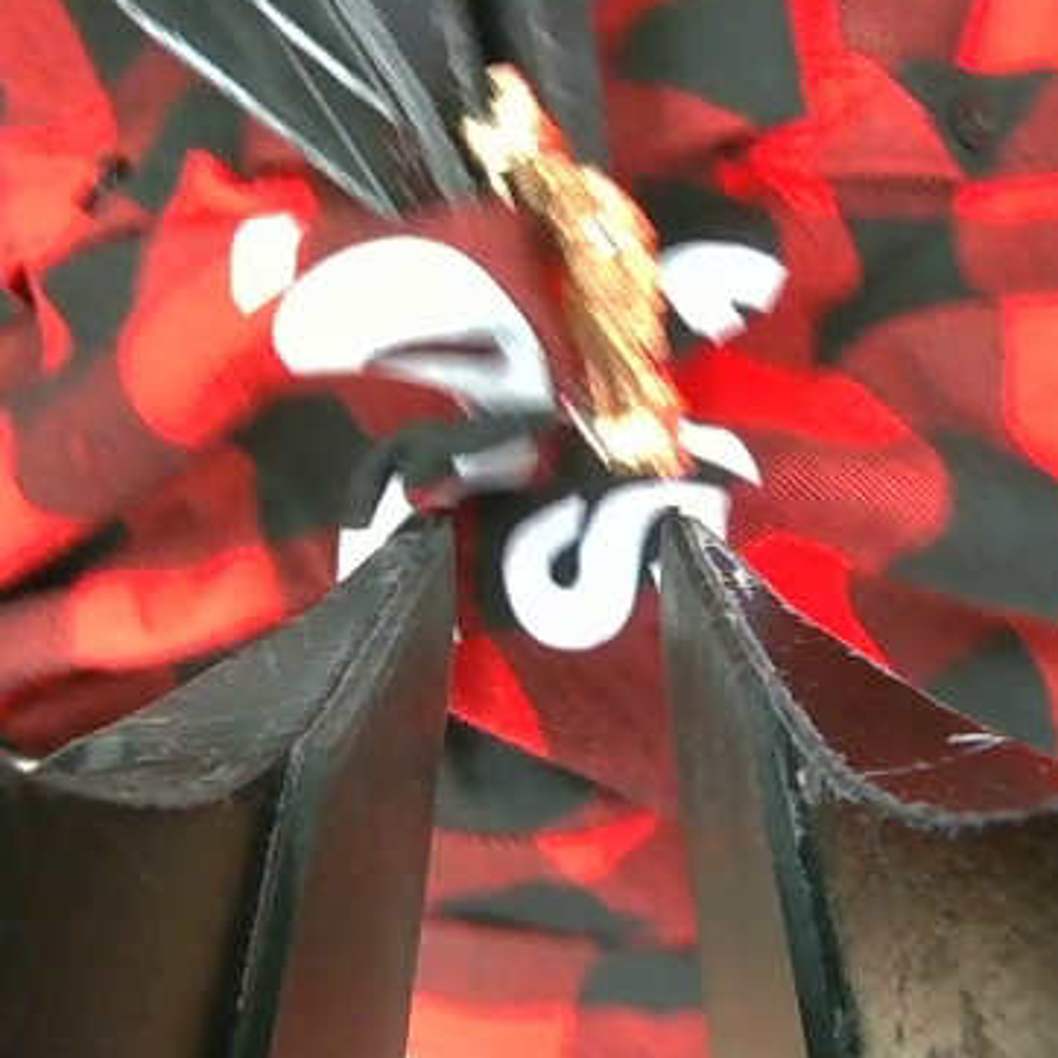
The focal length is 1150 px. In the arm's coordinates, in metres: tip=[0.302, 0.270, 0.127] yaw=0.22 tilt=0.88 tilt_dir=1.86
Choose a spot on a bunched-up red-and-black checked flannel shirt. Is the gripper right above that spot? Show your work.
Bunched-up red-and-black checked flannel shirt: at (1036, 30)
Spot straight below the gripper: (557, 529)
Error right in the picture ≈ 0.097 m
Error up in the picture ≈ 0.100 m
Picture right, in the arm's axes = (cos(yaw), sin(yaw)) = (cos(0.22), sin(0.22)) = (0.976, 0.218)
Picture up, in the arm's axes = (-sin(yaw), cos(yaw)) = (-0.218, 0.976)
Move = error right × picture right + error up × picture up = 0.097 × (0.976, 0.218) + 0.100 × (-0.218, 0.976) = (0.073, 0.119) m
New position = tip + move = (0.302, 0.270) + (0.073, 0.119) = (0.375, 0.389) m
Distance to move = √(0.073² + 0.119²) = 0.140 m
Lined up (within 0.02 m)? 0.140 ≥ 0.02, so no
